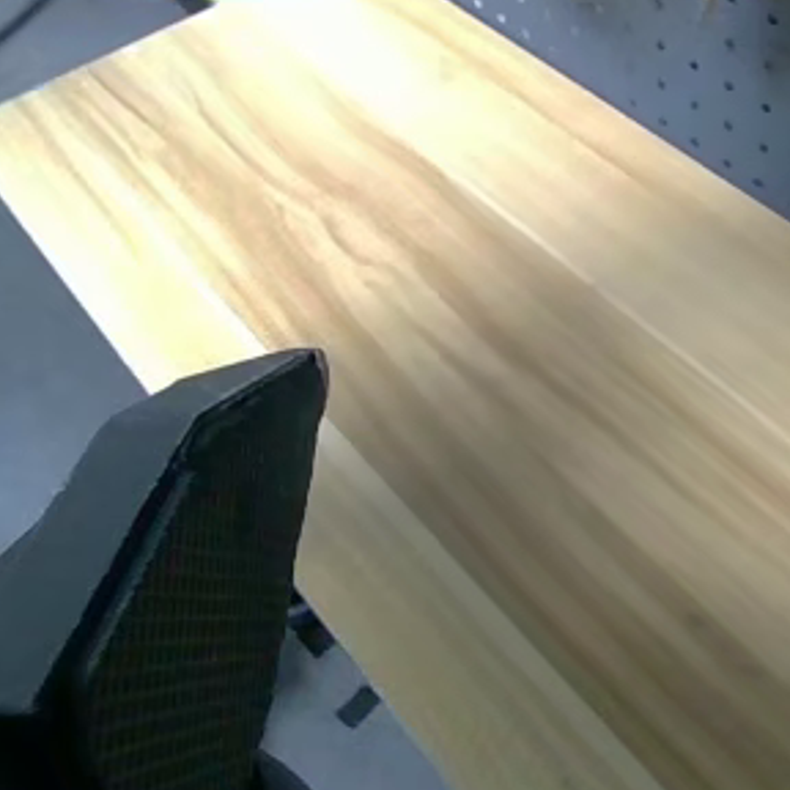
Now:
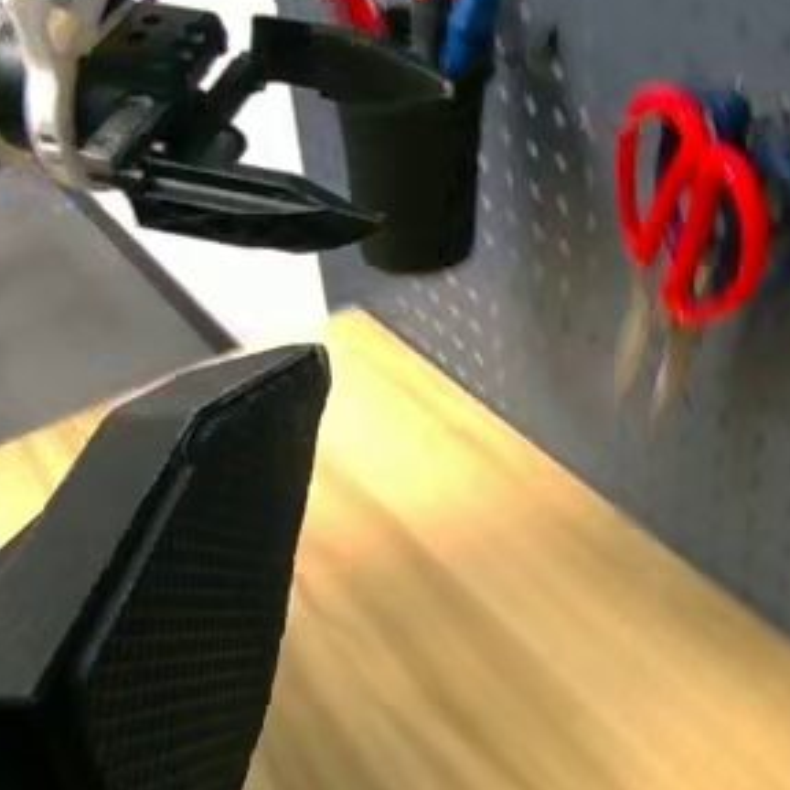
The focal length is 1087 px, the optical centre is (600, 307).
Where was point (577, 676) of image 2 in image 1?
[624, 299]
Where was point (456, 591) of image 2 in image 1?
[492, 224]
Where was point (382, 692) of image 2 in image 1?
[425, 325]
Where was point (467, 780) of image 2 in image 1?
[519, 402]
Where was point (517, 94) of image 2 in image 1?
out of view
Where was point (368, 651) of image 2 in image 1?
[407, 286]
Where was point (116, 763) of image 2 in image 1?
on the gripper
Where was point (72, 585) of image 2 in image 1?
on the gripper
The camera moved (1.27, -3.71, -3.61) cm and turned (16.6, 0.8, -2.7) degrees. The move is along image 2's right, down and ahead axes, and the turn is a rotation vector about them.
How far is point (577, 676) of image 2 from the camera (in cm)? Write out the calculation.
Same point in image 1: (624, 299)
Lens distortion: small
Without the rotation = (624, 299) rotated by (-16.6, -0.8, 2.7) degrees = (602, 623)
Parallax in y = 623 - 676 = -53 px
Pixels from centre = 623 - 307 = 316 px
Depth = (focal length * move down - pixels from centre * move ahead) / parallax = (1087 * (-3.71) - 316 * (-3.61)) / (-53) = (-4032.77 - (-1140.76)) / (-53) = -2892.01 / (-53) = 54.6 cm
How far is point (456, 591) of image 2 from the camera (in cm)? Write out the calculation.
Same point in image 1: (492, 224)
Lens distortion: small
Without the rotation = (492, 224) rotated by (-16.6, -0.8, 2.7) degrees = (471, 537)
Parallax in y = 537 - 591 = -54 px
Pixels from centre = 537 - 307 = 230 px
Depth = (focal length * move down - pixels from centre * move ahead) / parallax = (1087 * (-3.71) - 230 * (-3.61)) / (-54) = (-4032.77 - (-830.3)) / (-54) = -3202.47 / (-54) = 59.3 cm
